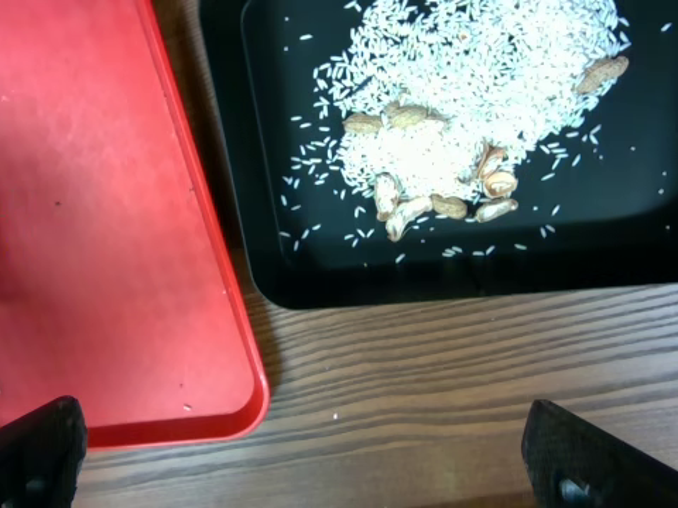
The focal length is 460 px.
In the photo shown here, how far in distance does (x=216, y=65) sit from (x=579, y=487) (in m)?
0.241

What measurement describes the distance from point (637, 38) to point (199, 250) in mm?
274

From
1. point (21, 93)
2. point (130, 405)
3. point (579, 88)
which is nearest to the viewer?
point (579, 88)

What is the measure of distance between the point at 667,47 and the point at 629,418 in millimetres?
228

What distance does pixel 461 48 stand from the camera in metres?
0.248

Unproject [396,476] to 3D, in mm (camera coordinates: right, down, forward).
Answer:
(43, 171, 355)

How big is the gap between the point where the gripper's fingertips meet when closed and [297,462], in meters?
0.298

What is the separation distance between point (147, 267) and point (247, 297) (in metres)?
0.074

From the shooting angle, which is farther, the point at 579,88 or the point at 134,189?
the point at 134,189

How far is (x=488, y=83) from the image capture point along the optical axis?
0.252 meters

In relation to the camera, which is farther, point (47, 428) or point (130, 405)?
point (130, 405)

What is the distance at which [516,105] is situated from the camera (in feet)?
0.836

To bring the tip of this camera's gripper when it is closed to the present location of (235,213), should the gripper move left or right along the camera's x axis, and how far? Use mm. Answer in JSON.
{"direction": "left", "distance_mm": 60}

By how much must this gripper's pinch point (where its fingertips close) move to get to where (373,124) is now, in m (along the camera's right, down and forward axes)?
(0.027, -0.109, 0.170)

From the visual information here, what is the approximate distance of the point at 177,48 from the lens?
0.262 metres

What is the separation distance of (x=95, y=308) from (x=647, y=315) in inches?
14.61

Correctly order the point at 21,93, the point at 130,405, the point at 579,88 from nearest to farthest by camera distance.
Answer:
1. the point at 579,88
2. the point at 21,93
3. the point at 130,405

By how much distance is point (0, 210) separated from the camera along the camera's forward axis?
308 millimetres

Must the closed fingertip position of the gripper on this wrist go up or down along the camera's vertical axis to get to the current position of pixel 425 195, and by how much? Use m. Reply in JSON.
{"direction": "up", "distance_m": 0.069}

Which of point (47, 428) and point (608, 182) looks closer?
point (47, 428)

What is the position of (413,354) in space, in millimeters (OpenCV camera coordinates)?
(50, 69, 317)

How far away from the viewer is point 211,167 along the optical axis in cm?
28.5

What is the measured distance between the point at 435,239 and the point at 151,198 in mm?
185

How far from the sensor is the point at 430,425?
0.336 m

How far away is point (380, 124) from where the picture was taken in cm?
26.4

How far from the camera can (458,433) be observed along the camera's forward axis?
0.336m

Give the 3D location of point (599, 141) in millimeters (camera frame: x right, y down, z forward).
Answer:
(141, -61, 259)
